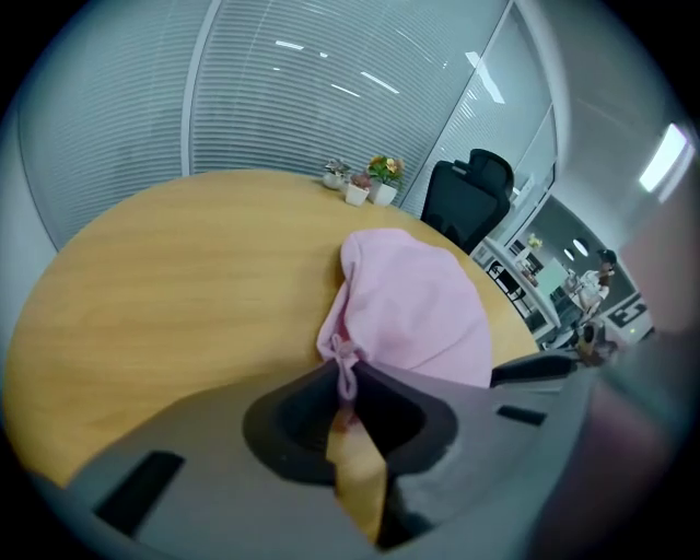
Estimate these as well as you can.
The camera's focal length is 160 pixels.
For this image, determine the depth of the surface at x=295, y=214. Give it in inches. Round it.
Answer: It's about 10 inches away.
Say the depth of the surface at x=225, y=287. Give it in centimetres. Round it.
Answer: Depth: 13 centimetres.
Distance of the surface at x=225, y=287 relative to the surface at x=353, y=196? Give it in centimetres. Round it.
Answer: Roughly 35 centimetres in a straight line.
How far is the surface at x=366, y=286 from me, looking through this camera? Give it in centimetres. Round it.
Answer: Maybe 15 centimetres.
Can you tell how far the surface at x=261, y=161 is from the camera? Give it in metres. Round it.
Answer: 0.53 metres.
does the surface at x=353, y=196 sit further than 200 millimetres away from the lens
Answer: yep
